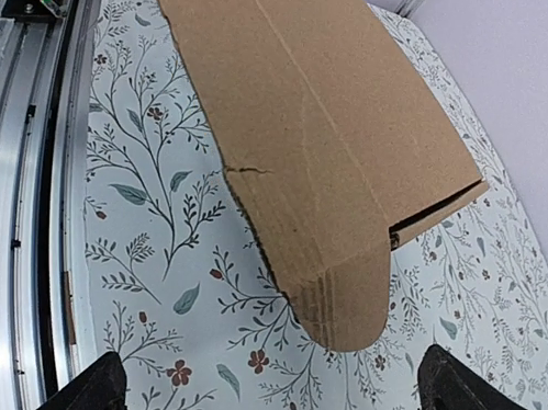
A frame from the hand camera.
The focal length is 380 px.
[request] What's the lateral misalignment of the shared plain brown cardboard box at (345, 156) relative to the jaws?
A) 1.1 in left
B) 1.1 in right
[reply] B) 1.1 in right
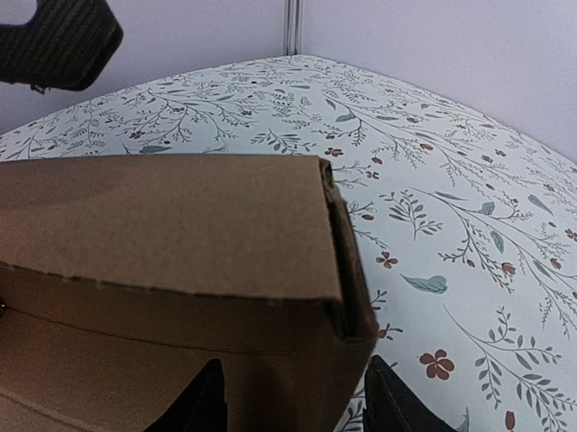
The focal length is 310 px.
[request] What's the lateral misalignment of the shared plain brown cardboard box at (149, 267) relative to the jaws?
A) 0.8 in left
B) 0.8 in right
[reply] A) 0.8 in left
